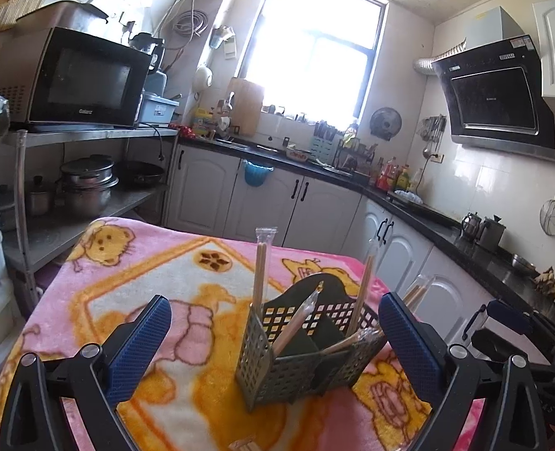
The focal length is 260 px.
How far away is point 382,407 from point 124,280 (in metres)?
0.480

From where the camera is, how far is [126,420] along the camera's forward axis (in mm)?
177

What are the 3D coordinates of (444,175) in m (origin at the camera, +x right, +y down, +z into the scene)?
(1.211, -0.366, 1.533)

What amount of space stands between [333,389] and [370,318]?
0.119 m

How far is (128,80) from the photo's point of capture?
1.981 feet

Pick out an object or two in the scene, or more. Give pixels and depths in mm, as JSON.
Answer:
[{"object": "dark green perforated utensil caddy", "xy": [305, 355], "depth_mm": 234}, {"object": "pink bear-print blanket", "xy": [189, 272], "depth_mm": 489}]

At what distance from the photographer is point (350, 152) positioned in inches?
77.77

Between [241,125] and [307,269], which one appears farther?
[241,125]

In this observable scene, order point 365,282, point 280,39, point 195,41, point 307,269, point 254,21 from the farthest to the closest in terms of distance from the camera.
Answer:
1. point 280,39
2. point 254,21
3. point 195,41
4. point 307,269
5. point 365,282

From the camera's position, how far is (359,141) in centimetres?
197.0

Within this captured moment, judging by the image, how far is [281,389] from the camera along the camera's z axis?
0.826ft

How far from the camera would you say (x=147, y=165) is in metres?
1.430

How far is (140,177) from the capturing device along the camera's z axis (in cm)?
120.7

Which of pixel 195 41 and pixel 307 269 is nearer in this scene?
pixel 307 269

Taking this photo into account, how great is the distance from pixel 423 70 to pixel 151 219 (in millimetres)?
2538

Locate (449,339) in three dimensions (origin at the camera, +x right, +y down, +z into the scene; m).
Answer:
(0.555, 0.360, 0.622)

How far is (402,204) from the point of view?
1.239 m

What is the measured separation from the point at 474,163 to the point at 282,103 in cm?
157.9
